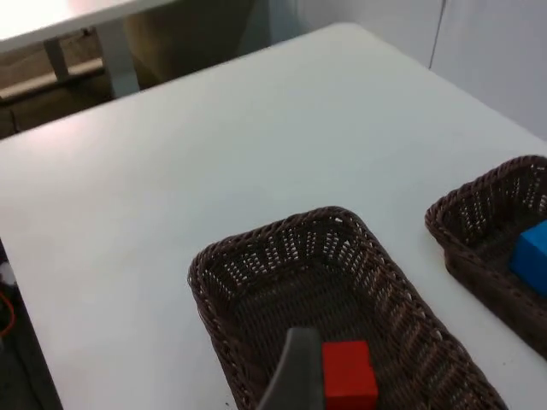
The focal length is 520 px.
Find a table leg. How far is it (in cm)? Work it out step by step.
Position in the image: (120, 51)
Edge pixels: (104, 62), (130, 55)
Apparent span = √((130 − 104)² + (62 − 55)²) = 27 px
Actual span ≈ 6.2 cm
Distance from the camera = focal length × actual span / apparent span = 520 × 6.2 / 27 = 119.4 cm
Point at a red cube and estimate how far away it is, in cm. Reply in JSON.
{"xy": [349, 374], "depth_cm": 43.5}
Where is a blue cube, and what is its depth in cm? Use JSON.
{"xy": [532, 254], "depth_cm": 52.6}
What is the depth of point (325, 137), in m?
0.753
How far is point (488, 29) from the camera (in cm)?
73.7
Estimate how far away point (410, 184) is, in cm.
68.1
